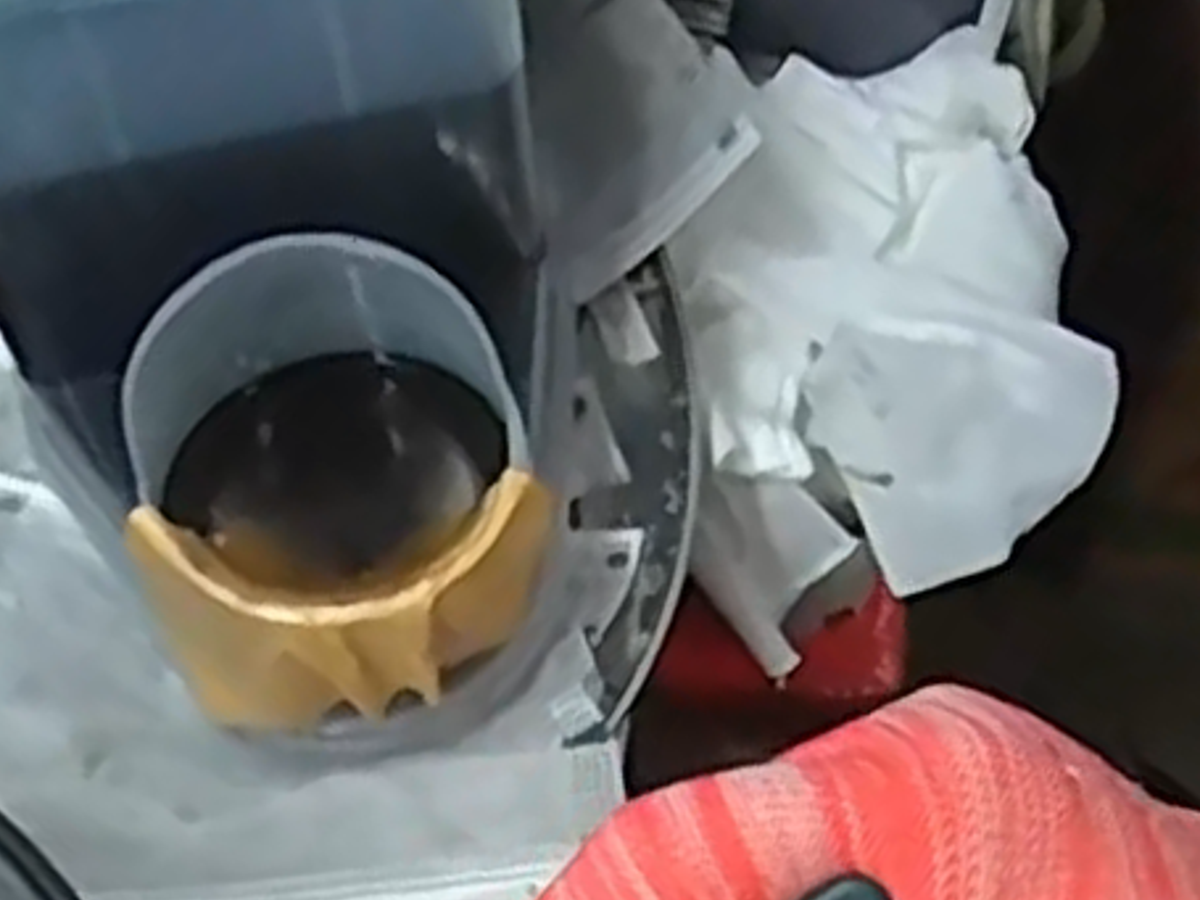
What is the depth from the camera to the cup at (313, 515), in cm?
40.6
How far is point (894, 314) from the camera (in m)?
0.522
